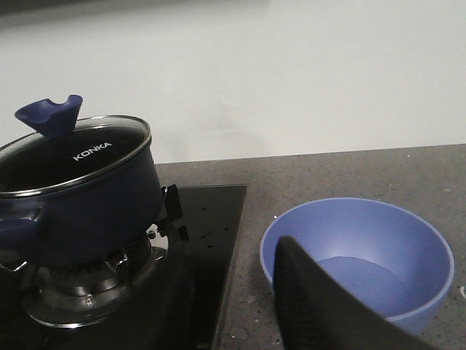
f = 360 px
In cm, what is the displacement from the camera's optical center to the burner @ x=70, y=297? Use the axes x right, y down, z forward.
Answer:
(-16.9, 13.2, 36.6)
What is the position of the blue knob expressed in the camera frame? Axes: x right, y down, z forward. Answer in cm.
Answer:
(-16.8, -4.3, 33.0)
